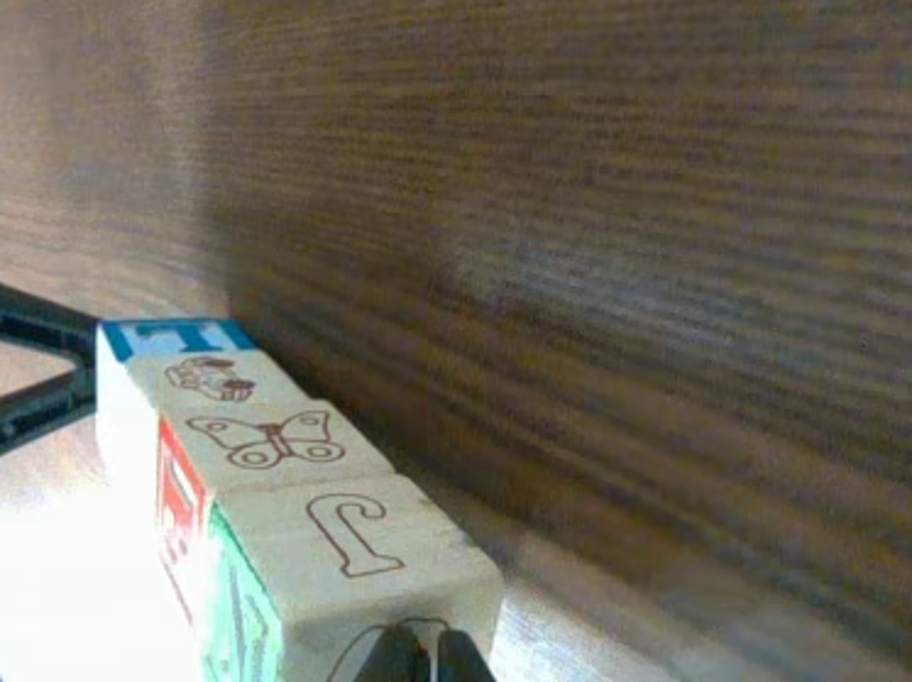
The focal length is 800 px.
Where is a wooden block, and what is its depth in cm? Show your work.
Pixel: (343, 558)
Edges: (205, 674), (442, 513)
Size in pixels = √((442 − 205)² + (674 − 513)²) = 287 px
True size ≈ 4.0 cm
Distance = focal length × true size / size in pixels = 800 × 4.0 / 287 = 11.1 cm
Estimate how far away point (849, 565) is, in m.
0.085
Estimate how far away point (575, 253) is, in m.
0.110
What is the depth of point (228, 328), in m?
0.185
